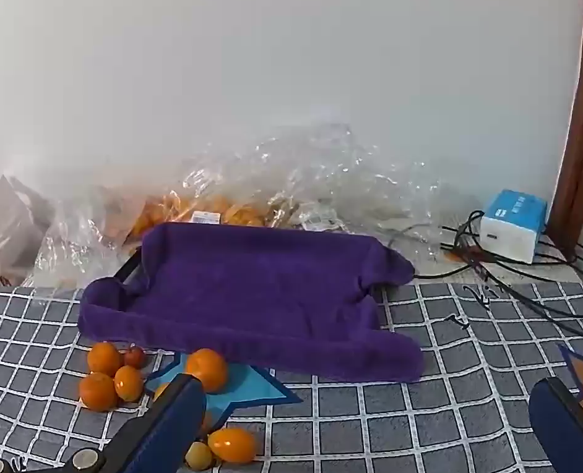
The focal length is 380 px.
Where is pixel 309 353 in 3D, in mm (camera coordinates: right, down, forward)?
(15, 110, 348)

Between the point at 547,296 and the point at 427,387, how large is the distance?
24.0 centimetres

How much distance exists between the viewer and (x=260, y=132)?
630 millimetres

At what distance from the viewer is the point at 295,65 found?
57.1 centimetres

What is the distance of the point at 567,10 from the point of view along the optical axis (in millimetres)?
439

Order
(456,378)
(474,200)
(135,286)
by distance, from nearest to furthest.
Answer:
1. (456,378)
2. (135,286)
3. (474,200)

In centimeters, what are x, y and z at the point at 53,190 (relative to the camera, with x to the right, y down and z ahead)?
(-53.8, -11.1, 73.0)

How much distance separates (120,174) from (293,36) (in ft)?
1.343

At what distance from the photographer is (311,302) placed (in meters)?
0.447

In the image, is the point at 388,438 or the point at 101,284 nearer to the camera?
the point at 388,438

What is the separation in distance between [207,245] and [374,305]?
0.900 feet

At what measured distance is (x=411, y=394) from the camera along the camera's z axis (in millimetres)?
322

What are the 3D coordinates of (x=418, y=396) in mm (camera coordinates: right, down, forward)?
(115, 149, 319)

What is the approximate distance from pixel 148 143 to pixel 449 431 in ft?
2.131

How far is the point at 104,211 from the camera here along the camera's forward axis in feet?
1.873

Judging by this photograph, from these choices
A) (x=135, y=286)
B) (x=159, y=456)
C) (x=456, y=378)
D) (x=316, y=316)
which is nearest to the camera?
(x=159, y=456)

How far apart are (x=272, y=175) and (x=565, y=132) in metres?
0.534

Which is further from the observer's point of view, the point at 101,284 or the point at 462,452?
the point at 101,284

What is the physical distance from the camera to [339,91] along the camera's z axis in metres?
0.584

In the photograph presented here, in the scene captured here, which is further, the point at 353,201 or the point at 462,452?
the point at 353,201

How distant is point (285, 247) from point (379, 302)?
0.157 meters

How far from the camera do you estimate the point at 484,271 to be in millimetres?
465

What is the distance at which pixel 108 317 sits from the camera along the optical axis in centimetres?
40.1
